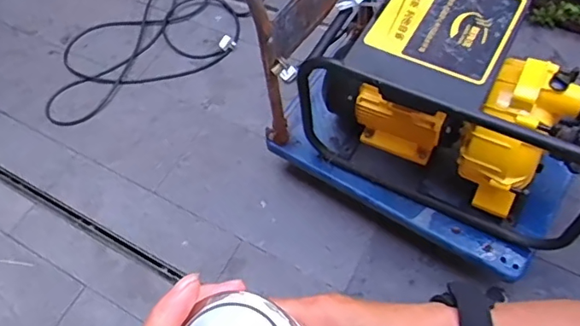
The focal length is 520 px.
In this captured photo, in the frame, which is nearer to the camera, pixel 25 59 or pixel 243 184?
pixel 243 184

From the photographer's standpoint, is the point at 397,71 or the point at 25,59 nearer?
the point at 397,71

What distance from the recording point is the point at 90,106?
63.64 inches

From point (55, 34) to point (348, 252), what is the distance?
1.254m

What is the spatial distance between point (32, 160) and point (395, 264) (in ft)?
3.597

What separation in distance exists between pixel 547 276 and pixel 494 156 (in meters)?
0.411

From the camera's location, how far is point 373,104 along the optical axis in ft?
3.888

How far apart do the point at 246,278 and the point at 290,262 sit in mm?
118

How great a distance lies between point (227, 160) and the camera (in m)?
1.480

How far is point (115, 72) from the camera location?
1658mm

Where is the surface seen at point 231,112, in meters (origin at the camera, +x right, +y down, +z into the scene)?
(-0.176, -0.154, 1.559)

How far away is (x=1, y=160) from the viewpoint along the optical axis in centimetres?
156.2

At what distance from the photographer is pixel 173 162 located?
1.482 m

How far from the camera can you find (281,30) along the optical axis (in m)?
1.037

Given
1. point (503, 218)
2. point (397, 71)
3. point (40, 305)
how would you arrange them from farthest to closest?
point (40, 305) → point (503, 218) → point (397, 71)

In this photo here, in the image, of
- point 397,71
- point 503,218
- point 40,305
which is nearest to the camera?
point 397,71

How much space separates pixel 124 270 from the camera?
1358mm

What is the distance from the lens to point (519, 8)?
3.370 feet

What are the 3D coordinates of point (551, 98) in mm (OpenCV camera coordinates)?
(483, -120, 978)

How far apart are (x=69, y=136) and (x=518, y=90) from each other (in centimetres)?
125.1

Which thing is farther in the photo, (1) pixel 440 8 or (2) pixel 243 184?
(2) pixel 243 184

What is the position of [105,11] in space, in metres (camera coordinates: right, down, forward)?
(-0.651, -0.534, 1.796)

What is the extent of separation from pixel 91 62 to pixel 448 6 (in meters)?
1.170
